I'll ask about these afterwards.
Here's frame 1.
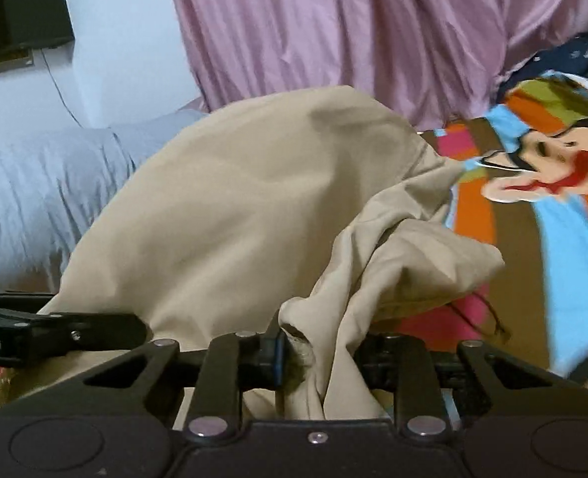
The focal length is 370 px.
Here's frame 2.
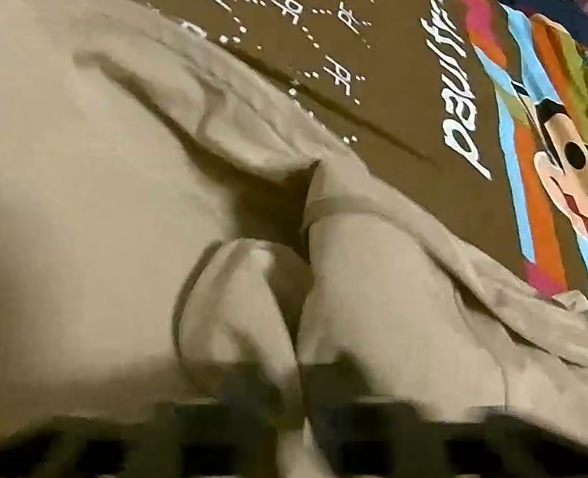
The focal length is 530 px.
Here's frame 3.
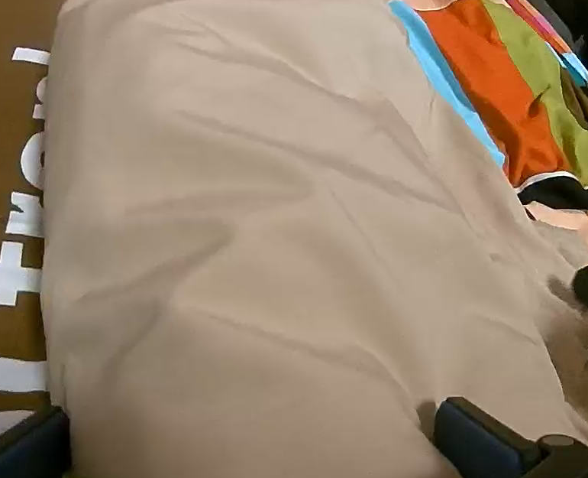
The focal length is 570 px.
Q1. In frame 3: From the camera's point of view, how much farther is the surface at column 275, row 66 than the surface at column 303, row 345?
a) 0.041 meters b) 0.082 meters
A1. b)

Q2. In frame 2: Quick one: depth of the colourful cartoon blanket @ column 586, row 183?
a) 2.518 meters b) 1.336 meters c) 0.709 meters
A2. c)

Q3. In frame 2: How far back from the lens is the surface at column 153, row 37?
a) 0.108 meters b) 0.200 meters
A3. b)

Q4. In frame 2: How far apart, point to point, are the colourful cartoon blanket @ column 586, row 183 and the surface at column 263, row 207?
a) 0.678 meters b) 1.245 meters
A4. a)

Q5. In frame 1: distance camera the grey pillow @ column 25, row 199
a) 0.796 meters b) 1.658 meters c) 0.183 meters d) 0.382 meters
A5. a)

